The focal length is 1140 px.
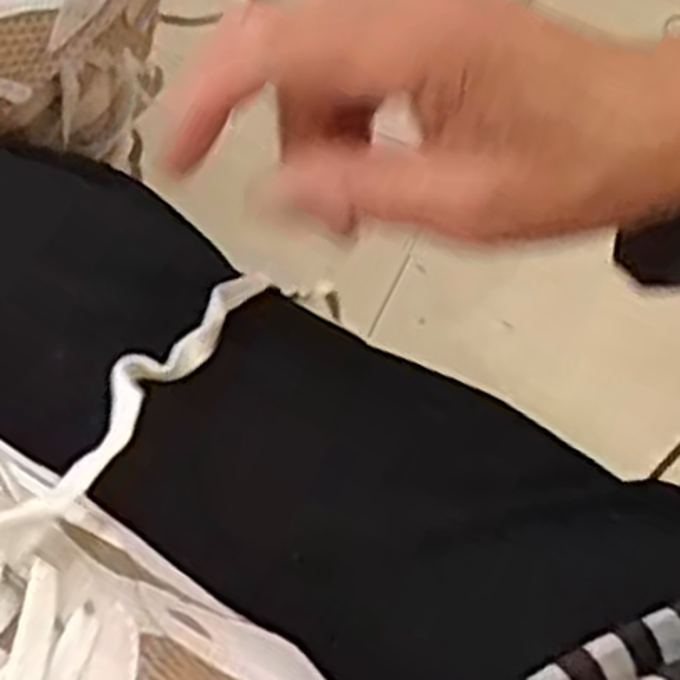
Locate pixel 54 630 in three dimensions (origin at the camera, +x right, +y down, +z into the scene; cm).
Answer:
(-6.4, 6.4, 26.2)

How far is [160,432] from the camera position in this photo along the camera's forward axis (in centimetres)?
33.7

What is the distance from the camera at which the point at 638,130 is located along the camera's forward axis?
0.909ft

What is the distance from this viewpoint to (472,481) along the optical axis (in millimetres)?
366

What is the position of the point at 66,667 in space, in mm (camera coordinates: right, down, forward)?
(-61, 72, 260)

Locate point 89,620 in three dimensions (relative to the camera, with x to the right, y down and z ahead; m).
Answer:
(-0.058, 0.063, 0.268)

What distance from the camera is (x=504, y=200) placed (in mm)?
277

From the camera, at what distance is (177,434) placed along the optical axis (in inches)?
13.32

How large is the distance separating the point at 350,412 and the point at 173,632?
10.5cm

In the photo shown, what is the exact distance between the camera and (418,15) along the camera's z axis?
0.886 ft

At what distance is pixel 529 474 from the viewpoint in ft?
1.238

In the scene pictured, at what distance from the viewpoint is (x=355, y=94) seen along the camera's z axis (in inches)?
10.76

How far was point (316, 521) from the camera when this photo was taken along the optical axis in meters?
0.344
